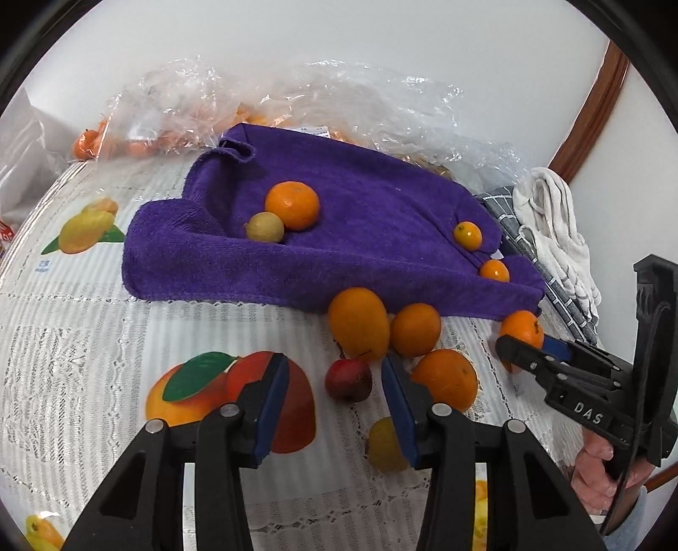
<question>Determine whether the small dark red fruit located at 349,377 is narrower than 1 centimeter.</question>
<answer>no</answer>
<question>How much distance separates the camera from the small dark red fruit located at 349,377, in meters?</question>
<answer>around 0.117 meters</answer>
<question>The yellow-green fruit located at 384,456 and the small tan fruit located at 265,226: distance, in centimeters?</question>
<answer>around 14.4 centimeters</answer>
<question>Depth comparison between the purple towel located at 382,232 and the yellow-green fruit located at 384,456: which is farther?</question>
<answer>the purple towel</answer>
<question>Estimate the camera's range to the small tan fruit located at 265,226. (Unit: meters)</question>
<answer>around 0.155 meters</answer>
